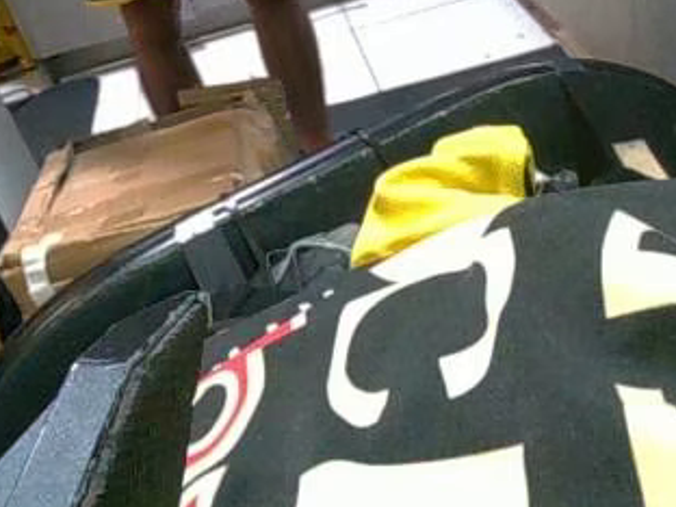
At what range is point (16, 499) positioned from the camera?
75mm

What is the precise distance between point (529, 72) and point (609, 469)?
0.30 m

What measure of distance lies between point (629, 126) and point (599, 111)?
0.01m

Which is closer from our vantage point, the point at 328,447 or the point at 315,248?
the point at 328,447

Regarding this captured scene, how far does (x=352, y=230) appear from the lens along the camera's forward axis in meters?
0.35

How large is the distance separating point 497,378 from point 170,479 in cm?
6.0

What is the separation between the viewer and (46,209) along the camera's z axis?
98.0 cm

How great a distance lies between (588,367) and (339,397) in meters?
0.04

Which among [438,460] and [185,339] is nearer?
[185,339]

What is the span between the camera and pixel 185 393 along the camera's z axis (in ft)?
0.34

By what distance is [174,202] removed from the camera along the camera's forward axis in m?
0.91

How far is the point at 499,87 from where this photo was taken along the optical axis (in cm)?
39.5

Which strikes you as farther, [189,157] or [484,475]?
[189,157]

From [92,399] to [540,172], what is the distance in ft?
1.07

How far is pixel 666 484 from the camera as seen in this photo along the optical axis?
11.7 cm

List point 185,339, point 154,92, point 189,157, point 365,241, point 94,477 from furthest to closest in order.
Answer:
point 154,92 > point 189,157 > point 365,241 > point 185,339 > point 94,477

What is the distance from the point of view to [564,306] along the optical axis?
0.495ft

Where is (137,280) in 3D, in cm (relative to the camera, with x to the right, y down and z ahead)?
(-8.0, 1.1, 35.8)

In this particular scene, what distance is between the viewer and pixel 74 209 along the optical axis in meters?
0.96

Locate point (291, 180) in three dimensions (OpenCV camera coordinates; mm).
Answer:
(-19, -31, 376)

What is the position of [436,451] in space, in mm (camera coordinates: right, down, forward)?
(15, 29, 133)

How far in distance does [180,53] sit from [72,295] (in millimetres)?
1040

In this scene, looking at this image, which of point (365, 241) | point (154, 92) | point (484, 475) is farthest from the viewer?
point (154, 92)
